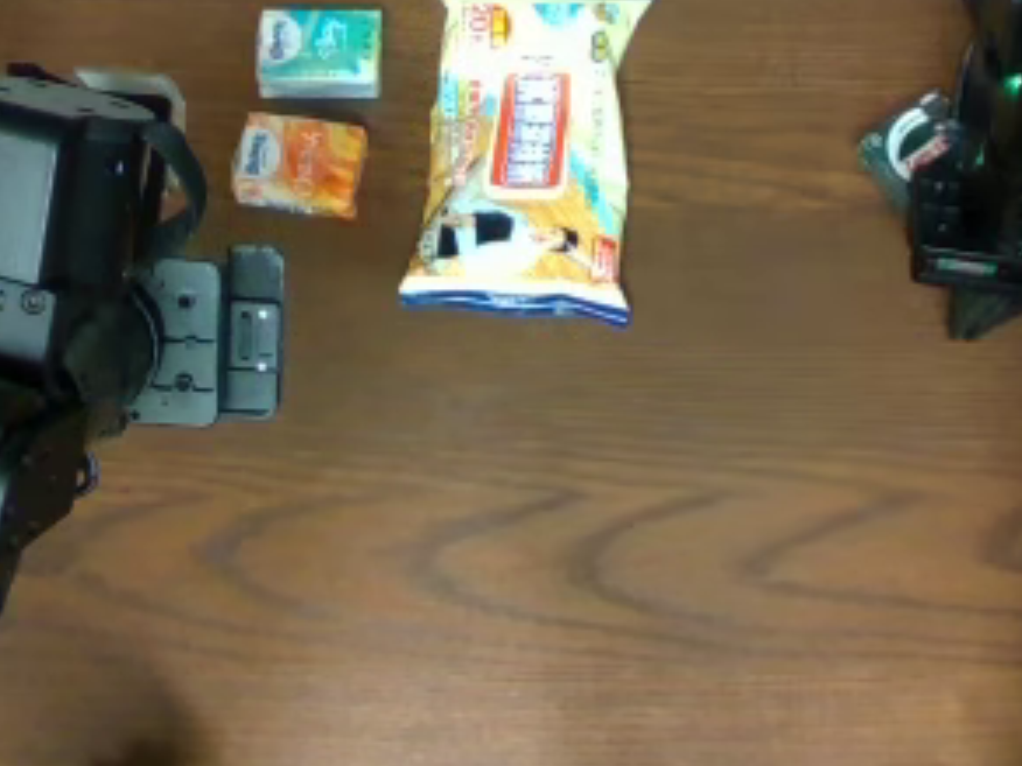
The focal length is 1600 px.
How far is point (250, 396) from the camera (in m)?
0.62
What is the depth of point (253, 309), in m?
0.61
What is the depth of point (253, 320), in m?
0.61
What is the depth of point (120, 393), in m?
0.54
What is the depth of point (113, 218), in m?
0.49
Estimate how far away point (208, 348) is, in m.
0.59
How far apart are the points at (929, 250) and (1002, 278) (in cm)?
4.3
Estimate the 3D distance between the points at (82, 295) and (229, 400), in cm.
13.9
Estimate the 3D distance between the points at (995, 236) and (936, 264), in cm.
3.3
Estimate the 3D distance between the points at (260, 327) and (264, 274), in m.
0.02
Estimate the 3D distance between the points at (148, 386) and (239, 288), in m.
0.05
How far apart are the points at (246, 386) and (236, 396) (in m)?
0.006
